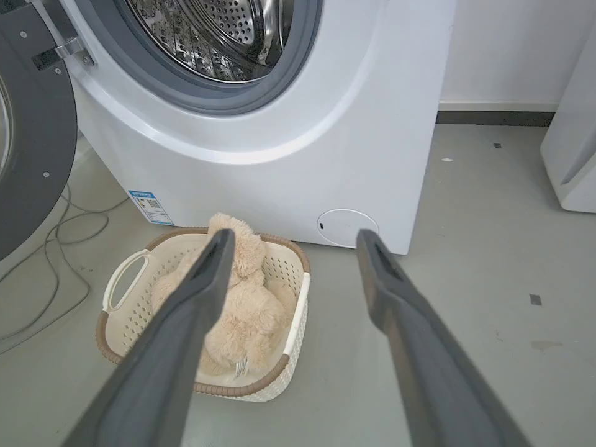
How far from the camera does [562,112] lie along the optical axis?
0.630m

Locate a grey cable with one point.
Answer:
(45, 262)

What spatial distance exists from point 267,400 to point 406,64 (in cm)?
49.3

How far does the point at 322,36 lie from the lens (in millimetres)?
349

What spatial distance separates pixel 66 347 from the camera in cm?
58.8

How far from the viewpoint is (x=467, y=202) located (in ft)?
2.253

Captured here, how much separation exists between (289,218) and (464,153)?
1.717 feet

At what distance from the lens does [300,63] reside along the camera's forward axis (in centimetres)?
37.6

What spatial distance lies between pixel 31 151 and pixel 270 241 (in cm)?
37.1

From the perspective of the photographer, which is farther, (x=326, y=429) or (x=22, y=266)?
(x=22, y=266)

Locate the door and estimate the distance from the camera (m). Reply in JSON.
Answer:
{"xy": [36, 156], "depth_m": 0.423}

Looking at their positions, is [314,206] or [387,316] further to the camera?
[314,206]

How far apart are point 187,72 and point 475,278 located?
0.620 m

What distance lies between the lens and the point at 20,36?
36.7cm

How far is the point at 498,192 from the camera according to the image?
2.273 feet

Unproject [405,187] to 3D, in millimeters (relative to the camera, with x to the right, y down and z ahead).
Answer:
(160, -55, 458)

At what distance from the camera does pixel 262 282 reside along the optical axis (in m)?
0.514

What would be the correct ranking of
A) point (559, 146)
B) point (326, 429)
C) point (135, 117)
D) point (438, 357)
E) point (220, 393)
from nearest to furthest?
point (438, 357), point (220, 393), point (326, 429), point (135, 117), point (559, 146)

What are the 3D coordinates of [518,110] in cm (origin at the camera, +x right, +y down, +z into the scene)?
(58.2, -29.9, 80.1)
